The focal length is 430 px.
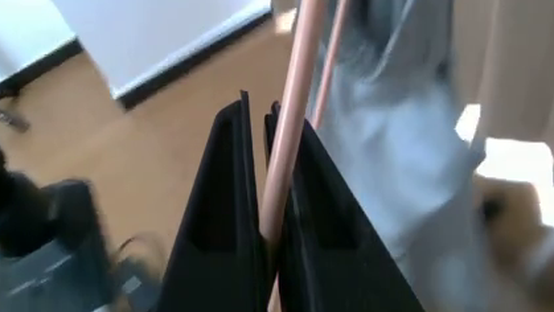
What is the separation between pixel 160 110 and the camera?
1.856 m

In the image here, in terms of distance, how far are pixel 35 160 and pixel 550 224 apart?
1977 millimetres

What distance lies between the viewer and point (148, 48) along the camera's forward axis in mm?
1859

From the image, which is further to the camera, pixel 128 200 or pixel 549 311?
pixel 128 200

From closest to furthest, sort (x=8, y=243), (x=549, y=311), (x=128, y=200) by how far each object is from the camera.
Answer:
(x=8, y=243) < (x=549, y=311) < (x=128, y=200)

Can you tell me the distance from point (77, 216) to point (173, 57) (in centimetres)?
153.0

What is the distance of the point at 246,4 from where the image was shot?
6.472 ft

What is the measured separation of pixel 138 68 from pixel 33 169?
678 mm

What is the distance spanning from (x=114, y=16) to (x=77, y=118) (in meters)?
0.612

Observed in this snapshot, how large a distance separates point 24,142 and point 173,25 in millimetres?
998

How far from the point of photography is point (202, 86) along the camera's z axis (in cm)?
185.5

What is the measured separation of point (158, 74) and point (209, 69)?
0.247 metres

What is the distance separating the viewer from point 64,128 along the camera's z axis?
2.020m

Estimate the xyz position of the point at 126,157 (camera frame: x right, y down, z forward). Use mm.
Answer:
(-624, 8, 1725)

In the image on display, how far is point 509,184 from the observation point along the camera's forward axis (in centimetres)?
109.3

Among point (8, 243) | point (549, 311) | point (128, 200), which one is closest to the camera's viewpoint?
point (8, 243)

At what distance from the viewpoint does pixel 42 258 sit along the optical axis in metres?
0.479

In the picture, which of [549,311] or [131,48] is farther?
[131,48]

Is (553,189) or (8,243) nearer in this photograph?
(8,243)

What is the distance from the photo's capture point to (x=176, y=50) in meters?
1.929

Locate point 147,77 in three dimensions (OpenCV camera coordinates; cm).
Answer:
(-59.8, -36.4, 191.7)

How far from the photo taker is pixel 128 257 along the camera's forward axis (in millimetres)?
1394

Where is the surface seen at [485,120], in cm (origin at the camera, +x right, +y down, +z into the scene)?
(49.0, -8.5, 106.8)
